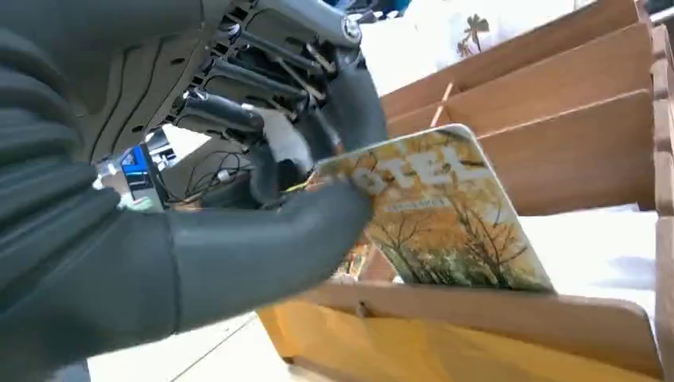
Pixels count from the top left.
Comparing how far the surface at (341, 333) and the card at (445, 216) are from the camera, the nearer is the card at (445, 216).
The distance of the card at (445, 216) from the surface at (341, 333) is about 95 mm.
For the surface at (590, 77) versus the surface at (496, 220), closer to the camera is the surface at (496, 220).
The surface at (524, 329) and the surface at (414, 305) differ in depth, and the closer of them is the surface at (524, 329).
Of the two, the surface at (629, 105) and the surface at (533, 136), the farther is the surface at (533, 136).
